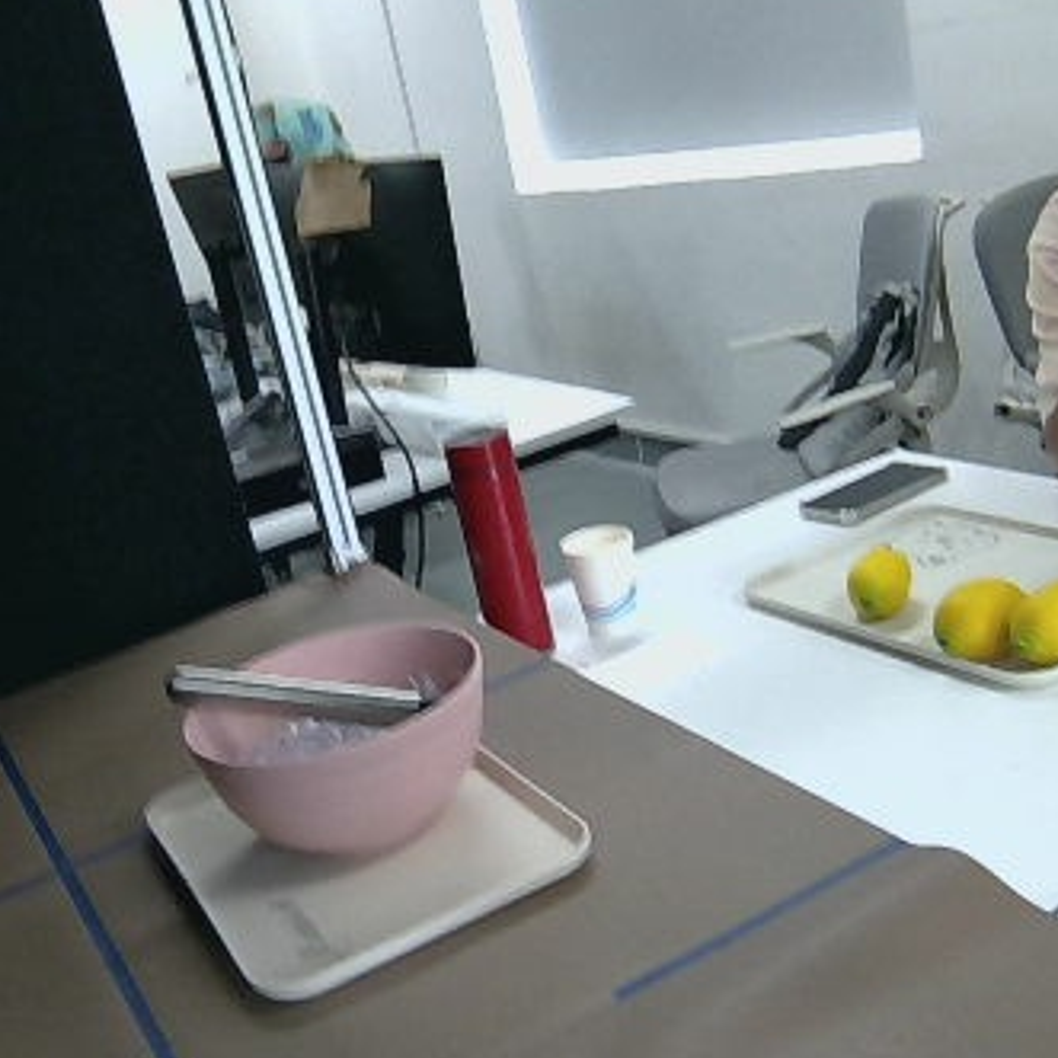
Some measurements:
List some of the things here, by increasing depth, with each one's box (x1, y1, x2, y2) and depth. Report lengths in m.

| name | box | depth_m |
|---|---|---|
| pink bowl | [182, 623, 483, 853] | 0.875 |
| beige tray | [144, 748, 591, 1000] | 0.876 |
| metal tongs | [166, 665, 432, 726] | 0.935 |
| yellow lemon | [933, 579, 1026, 662] | 1.195 |
| yellow lemon | [847, 543, 911, 620] | 1.308 |
| red cylinder | [444, 428, 553, 652] | 1.360 |
| white paper cup | [559, 524, 636, 626] | 1.428 |
| smartphone | [799, 460, 946, 524] | 1.644 |

